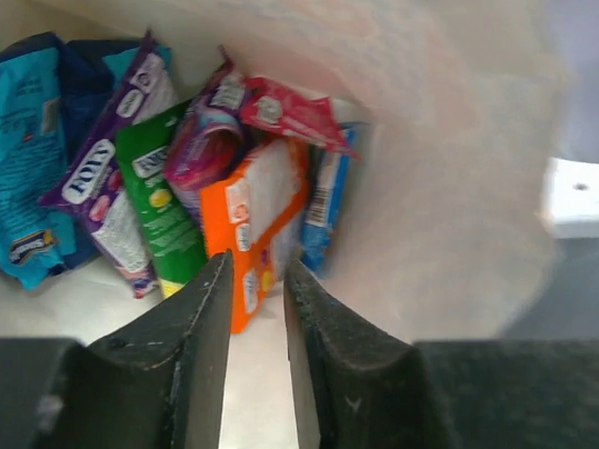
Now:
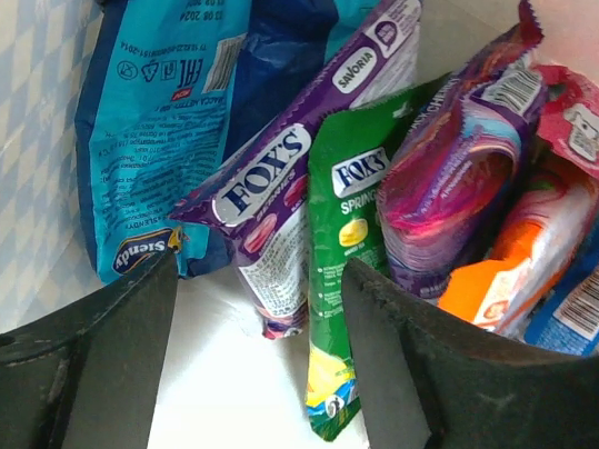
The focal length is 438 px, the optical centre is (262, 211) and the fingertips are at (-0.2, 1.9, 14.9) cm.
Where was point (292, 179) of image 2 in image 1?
[110, 172]
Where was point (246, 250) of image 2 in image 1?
[92, 219]
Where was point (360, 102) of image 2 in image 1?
[139, 121]
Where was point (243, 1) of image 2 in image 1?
[52, 78]
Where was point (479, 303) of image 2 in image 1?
[226, 208]
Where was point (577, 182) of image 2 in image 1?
[274, 138]
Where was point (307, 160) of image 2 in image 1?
[116, 159]
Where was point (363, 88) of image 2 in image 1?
[138, 112]
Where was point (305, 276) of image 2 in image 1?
[142, 237]
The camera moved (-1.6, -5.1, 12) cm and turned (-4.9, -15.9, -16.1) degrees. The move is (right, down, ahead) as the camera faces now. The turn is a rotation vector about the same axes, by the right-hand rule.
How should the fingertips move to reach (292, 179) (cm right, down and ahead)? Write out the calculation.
In image 1: (110, 172)
Lens distortion: small
Without the rotation = (110, 172) rotated by (4.9, 15.9, 16.1) degrees = (256, 114)
Disparity in y = 114 - 179 = -65 px
Pixels from centre = 114 - 211 = -97 px
Depth = (focal length * move down - pixels from centre * move ahead) / disparity = (438 * (-5.1) - (-97) * 12) / (-65) = (-2233.8 - (-1164)) / (-65) = -1069.8 / (-65) = 16.5 cm
Right of the camera = (x - centre x) * depth / focal length = (292 - 262) * 16.5 / 438 = 1.1 cm
Down from the camera = (y - centre y) * depth / focal length = (179 - 211) * 16.5 / 438 = -1.2 cm
From the fingertips = (right, down, depth) - fingertips = (1.1, -1.2, 16.5) - (-0.2, 1.9, 14.9) = (1.3, -3.1, 1.6) cm
Between the fingers? no
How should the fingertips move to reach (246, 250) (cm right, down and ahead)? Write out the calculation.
In image 1: (92, 219)
Lens distortion: small
Without the rotation = (92, 219) rotated by (4.9, 15.9, 16.1) degrees = (228, 154)
Disparity in y = 154 - 250 = -96 px
Pixels from centre = 154 - 211 = -57 px
Depth = (focal length * move down - pixels from centre * move ahead) / disparity = (438 * (-5.1) - (-57) * 12) / (-96) = (-2233.8 - (-684)) / (-96) = -1549.8 / (-96) = 16.1 cm
Right of the camera = (x - centre x) * depth / focal length = (246 - 262) * 16.1 / 438 = -0.6 cm
Down from the camera = (y - centre y) * depth / focal length = (250 - 211) * 16.1 / 438 = 1.4 cm
From the fingertips = (right, down, depth) - fingertips = (-0.6, 1.4, 16.1) - (-0.2, 1.9, 14.9) = (-0.4, -0.5, 1.2) cm
Between the fingers? maybe
